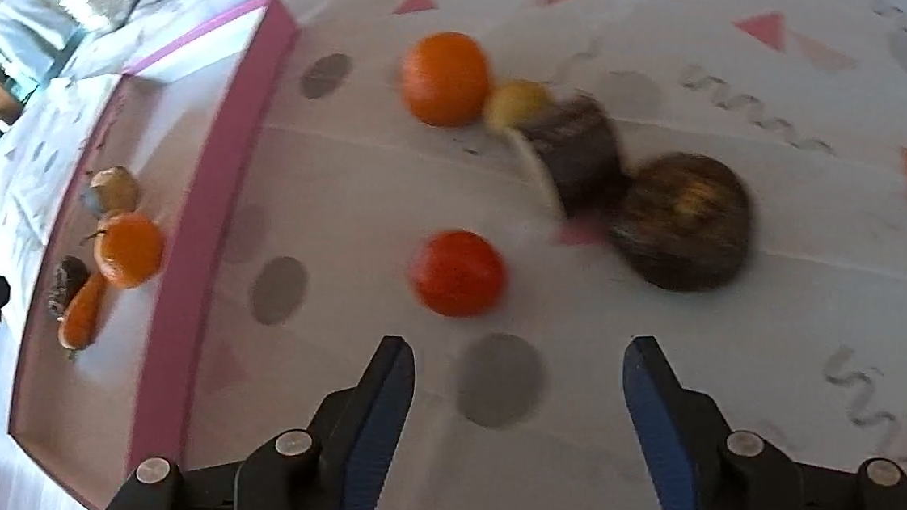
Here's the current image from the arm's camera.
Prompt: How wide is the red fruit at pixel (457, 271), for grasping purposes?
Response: Maybe 3.0 cm.

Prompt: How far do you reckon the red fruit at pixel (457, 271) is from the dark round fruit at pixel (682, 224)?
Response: Estimated: 7.0 cm.

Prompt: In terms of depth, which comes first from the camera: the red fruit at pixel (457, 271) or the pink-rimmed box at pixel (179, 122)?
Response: Closer: the red fruit

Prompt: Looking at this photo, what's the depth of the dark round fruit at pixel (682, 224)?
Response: Roughly 14.0 cm.

